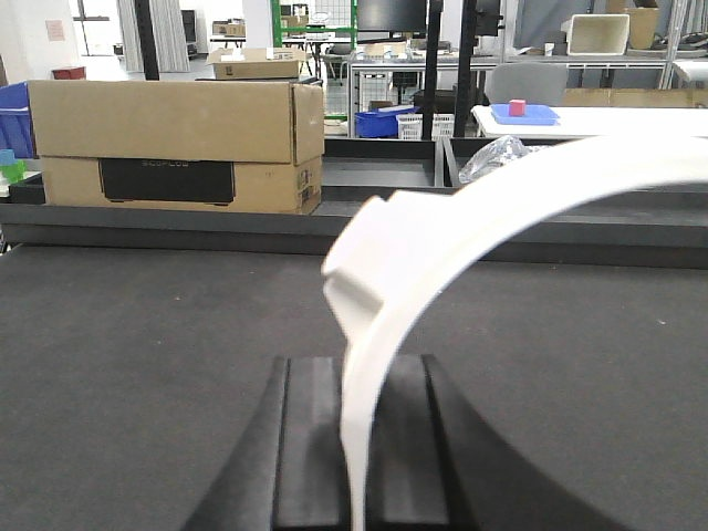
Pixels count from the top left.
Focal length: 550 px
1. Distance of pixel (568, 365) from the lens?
673 millimeters, roughly.
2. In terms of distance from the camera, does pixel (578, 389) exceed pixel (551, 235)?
no
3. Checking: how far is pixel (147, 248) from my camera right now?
997 millimeters.
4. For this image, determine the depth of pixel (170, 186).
I'd estimate 963 millimeters.
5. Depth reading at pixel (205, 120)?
Pixel (205, 120) sits about 911 millimeters away.
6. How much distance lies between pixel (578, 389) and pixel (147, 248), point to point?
The distance is about 745 millimeters.
